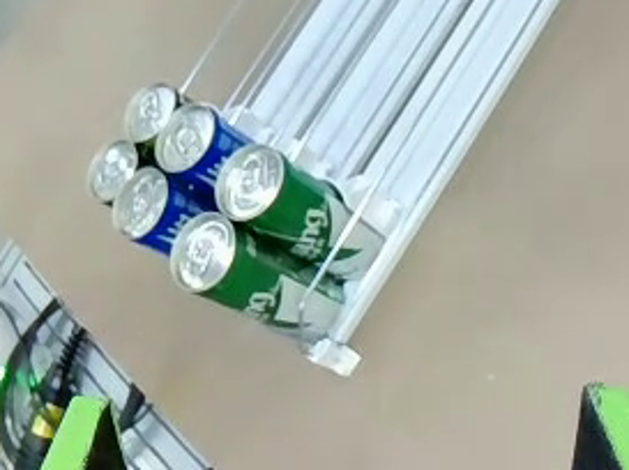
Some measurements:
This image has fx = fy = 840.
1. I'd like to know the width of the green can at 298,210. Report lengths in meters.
I'd say 0.048 metres.
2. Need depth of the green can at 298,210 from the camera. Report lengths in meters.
The green can at 298,210 sits about 0.518 metres away.
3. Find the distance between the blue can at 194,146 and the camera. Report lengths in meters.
About 0.554 metres from the camera.
